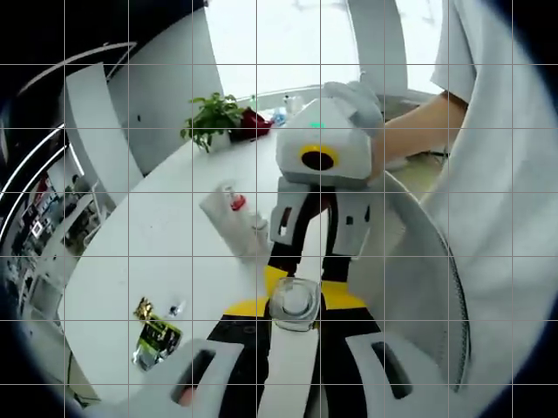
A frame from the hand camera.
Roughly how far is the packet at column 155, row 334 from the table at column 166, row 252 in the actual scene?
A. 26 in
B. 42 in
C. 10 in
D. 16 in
C
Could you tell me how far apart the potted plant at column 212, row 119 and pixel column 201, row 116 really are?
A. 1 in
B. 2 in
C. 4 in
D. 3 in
D
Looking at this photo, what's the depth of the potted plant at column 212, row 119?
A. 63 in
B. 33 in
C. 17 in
B
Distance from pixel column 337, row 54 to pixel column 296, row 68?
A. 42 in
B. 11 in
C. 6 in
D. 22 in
D
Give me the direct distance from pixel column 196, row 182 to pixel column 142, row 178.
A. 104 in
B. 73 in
A
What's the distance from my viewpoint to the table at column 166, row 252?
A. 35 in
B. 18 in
B
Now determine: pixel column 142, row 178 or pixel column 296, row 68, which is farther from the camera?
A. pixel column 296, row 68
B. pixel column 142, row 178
B
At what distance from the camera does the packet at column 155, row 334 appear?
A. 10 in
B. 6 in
A
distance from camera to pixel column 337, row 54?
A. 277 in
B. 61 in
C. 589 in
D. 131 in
B
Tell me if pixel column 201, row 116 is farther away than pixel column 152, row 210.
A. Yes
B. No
A
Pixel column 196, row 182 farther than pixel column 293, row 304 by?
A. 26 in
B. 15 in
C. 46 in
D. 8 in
A
